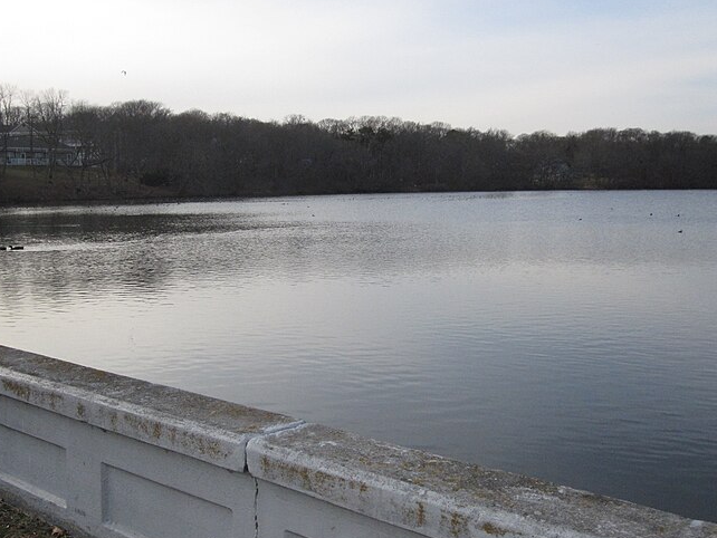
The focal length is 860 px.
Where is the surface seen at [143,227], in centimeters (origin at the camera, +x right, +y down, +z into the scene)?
(-1426, -278, 5638)

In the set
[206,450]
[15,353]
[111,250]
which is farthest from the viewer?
[111,250]

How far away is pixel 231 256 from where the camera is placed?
117 ft

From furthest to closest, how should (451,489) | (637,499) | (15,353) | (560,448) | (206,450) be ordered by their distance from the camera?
(560,448) → (637,499) → (15,353) → (206,450) → (451,489)

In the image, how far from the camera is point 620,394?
42.3 ft

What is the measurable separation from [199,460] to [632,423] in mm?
9115

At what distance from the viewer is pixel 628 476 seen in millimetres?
9686

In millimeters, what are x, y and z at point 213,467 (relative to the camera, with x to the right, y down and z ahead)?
(-607, 831, 3574)

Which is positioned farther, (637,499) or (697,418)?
(697,418)

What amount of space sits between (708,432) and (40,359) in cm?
910

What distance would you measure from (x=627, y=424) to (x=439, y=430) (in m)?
2.49

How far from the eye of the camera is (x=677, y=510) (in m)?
8.82

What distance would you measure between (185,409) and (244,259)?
99.6 feet

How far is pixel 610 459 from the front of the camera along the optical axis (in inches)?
403

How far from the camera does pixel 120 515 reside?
13.4 feet

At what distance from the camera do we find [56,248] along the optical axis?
39.8 meters

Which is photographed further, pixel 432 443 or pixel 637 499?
pixel 432 443

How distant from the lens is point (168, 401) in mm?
4063

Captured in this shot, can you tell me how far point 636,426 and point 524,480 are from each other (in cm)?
887

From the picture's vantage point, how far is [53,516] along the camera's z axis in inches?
175

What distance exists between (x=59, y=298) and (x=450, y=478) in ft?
72.8

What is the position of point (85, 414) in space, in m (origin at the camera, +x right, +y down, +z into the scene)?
(-1.30, 0.69, 4.03)
